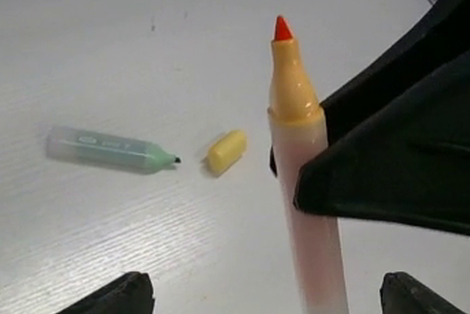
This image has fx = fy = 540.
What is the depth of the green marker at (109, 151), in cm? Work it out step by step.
Physical span ≈ 10.1 cm
Edge pixels: (47, 140), (176, 163)
Span in the image = sqrt((176 - 47)^2 + (163 - 140)^2) = 131 px
Distance = focal length * physical span / span in the image = 540 * 10.1 / 131 = 41.6 cm
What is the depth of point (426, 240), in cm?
56.3
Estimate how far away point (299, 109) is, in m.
0.144
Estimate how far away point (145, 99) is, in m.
0.476
